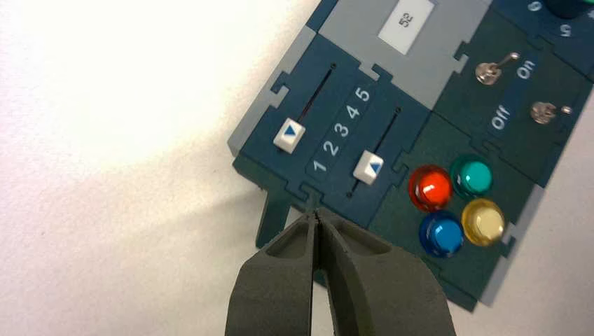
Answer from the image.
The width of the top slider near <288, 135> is 1.4 centimetres.
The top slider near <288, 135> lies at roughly 18.9 centimetres from the camera.
